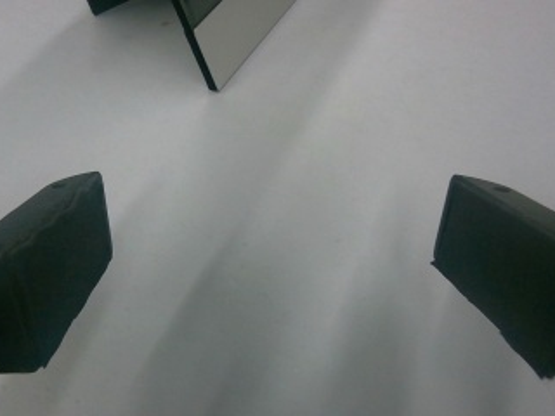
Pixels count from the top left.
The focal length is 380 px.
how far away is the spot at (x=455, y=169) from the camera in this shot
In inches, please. ~5.7 inches
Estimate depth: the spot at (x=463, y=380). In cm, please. ~10.9 centimeters
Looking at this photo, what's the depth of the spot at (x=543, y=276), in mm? ~70 millimeters
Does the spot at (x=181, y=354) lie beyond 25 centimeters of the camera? No
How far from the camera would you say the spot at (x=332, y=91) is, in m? ~0.164 meters
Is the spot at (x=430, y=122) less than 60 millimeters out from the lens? No
